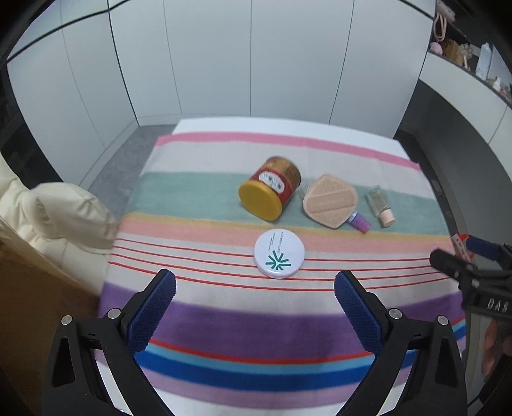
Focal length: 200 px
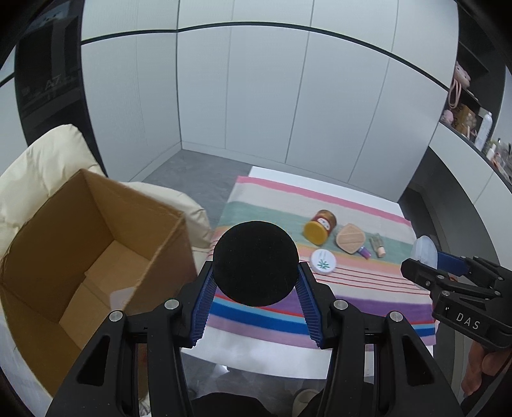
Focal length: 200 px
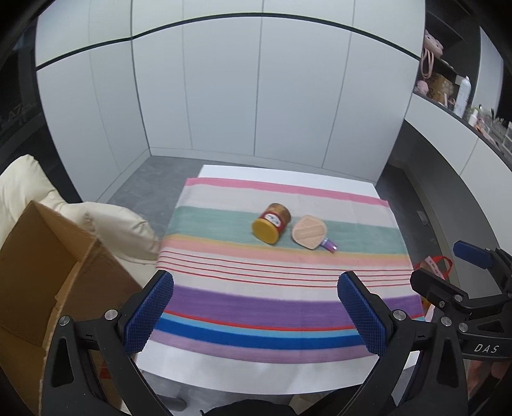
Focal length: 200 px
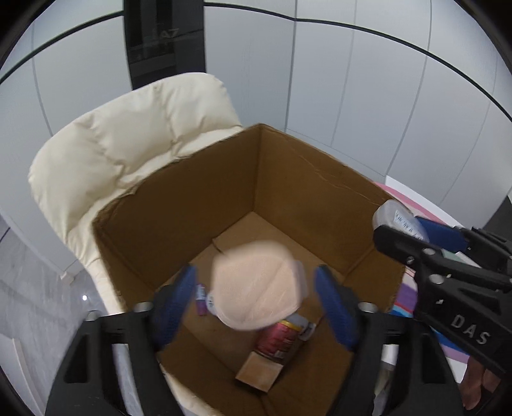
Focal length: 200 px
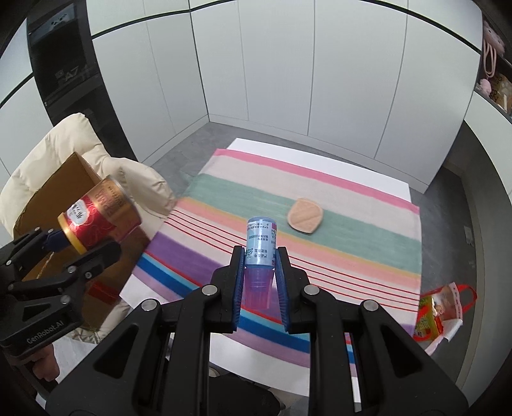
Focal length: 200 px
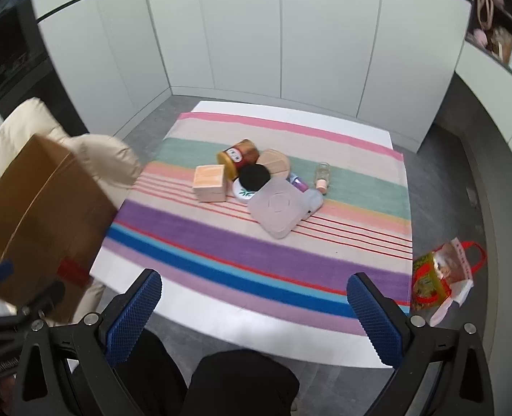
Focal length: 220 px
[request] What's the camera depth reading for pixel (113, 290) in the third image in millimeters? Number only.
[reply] 212
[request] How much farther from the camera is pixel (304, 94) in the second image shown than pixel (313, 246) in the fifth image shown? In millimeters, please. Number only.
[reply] 617
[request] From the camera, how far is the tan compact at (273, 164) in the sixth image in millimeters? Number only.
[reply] 387
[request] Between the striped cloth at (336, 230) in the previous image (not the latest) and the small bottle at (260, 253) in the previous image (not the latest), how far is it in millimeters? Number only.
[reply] 306
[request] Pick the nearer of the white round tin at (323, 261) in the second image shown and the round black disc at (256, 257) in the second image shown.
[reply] round black disc
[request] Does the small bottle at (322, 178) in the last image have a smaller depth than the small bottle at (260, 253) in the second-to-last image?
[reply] No
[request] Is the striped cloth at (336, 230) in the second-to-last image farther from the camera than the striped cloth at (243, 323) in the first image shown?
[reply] Yes
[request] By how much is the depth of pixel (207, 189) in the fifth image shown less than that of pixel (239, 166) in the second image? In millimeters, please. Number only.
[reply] 970
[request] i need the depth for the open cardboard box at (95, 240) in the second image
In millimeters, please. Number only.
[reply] 347
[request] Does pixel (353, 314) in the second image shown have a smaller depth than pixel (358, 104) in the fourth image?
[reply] Yes
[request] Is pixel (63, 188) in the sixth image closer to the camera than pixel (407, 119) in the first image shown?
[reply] Yes
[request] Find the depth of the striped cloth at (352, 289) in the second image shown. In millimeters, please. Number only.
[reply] 354
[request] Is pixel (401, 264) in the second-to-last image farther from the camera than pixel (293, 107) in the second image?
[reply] No
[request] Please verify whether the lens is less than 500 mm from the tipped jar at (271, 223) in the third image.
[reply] Yes
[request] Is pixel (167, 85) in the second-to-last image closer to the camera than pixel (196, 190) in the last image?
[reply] No
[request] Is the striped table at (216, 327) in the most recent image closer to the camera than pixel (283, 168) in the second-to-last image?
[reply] Yes
